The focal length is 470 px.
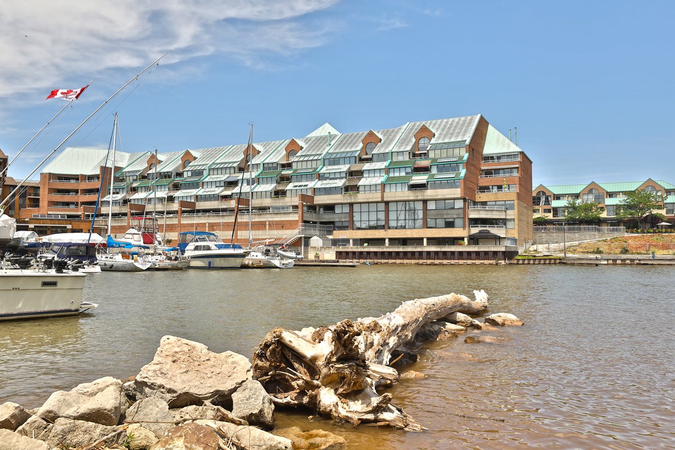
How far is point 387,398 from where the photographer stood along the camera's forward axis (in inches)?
323

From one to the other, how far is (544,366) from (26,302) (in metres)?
19.3

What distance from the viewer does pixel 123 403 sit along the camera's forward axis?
7787 millimetres

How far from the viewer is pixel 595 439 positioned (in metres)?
7.50

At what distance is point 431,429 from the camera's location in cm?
806

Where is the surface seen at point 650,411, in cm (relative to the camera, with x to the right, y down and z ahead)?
(580, 346, 864)

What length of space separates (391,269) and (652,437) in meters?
53.9

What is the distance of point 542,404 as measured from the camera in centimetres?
911

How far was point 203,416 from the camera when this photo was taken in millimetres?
7648

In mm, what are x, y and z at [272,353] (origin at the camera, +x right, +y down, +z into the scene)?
(-1298, 2597, 9408)

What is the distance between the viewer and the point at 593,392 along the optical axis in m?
9.77

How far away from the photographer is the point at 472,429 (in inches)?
316

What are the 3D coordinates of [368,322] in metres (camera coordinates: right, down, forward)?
(0.79, 2.46, 11.73)

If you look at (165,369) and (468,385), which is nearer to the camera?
(165,369)

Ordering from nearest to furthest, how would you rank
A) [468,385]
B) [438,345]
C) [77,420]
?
1. [77,420]
2. [468,385]
3. [438,345]

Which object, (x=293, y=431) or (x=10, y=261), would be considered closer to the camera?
(x=293, y=431)

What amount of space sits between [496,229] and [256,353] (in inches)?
2920

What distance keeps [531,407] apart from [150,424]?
682 cm

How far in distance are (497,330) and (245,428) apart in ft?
40.3

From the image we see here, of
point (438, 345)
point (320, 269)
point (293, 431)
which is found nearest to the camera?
point (293, 431)

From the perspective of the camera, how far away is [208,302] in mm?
26714

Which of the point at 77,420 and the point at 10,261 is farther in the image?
the point at 10,261

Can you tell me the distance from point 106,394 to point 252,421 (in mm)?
2361
